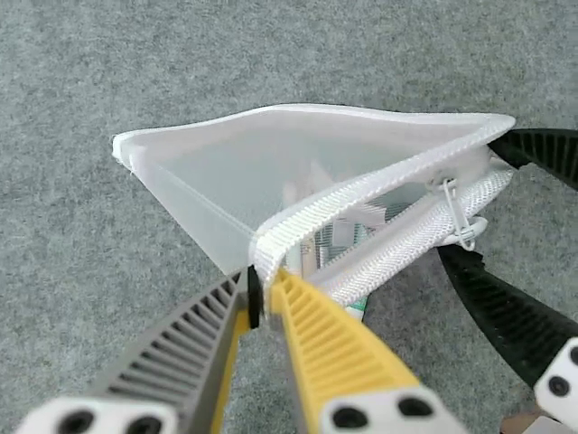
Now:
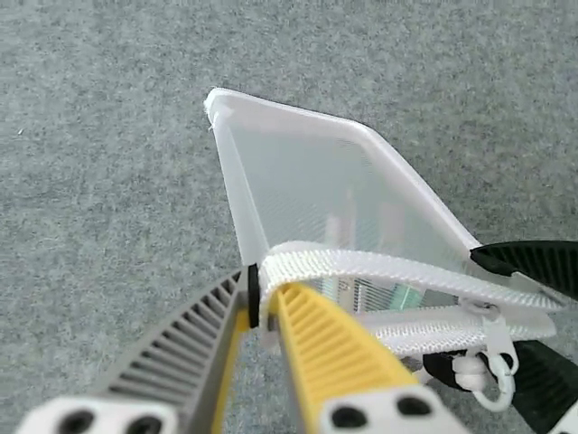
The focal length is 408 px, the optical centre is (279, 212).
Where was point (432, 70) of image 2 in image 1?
[371, 34]
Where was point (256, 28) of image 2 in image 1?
[196, 11]
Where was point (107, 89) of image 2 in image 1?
[55, 86]
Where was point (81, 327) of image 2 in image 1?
[59, 317]
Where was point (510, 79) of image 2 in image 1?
[447, 35]
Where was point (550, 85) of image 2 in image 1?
[486, 38]
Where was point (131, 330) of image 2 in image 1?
[107, 314]
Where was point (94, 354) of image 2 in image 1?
[74, 341]
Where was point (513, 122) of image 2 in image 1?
[453, 77]
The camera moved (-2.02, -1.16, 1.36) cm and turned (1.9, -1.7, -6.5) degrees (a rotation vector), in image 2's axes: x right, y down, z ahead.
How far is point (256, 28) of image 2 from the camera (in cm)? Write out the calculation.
Same point in image 1: (196, 11)
Lens distortion: small
Corrected for the turn = (196, 11) rotated by (-1.9, 1.7, 6.5) degrees = (232, 21)
Parallax in x = 232 − 256 = -24 px
Pixels from centre = 232 − 279 = -47 px
Depth = (focal length × move right − pixels from centre × move ahead) ÷ parallax = (408 × (-2.02) − (-47) × 1.36) ÷ (-24) = (-824.16 − (-63.92)) ÷ (-24) = -760.24 ÷ (-24) = 31.7 cm
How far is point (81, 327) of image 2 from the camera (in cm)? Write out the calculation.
Same point in image 1: (59, 317)
Lens distortion: small
Corrected for the turn = (59, 317) rotated by (-1.9, 1.7, 6.5) degrees = (62, 305)
Parallax in y = 305 − 327 = -22 px
Pixels from centre = 305 − 212 = 93 px
Depth = (focal length × move down − pixels from centre × move ahead) ÷ parallax = (408 × (-1.16) − 93 × 1.36) ÷ (-22) = (-473.28 − 126.48) ÷ (-22) = -599.76 ÷ (-22) = 27.3 cm
